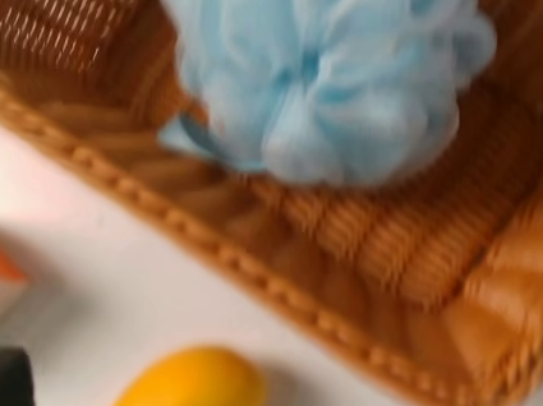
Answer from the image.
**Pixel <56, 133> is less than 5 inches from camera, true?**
No.

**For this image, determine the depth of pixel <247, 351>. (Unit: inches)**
About 16.0 inches.

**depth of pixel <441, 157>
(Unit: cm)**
About 40.8 centimeters.

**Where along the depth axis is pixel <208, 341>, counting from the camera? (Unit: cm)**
About 40.7 centimeters.

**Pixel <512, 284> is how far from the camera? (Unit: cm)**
About 35.8 centimeters.

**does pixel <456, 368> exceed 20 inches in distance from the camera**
No.

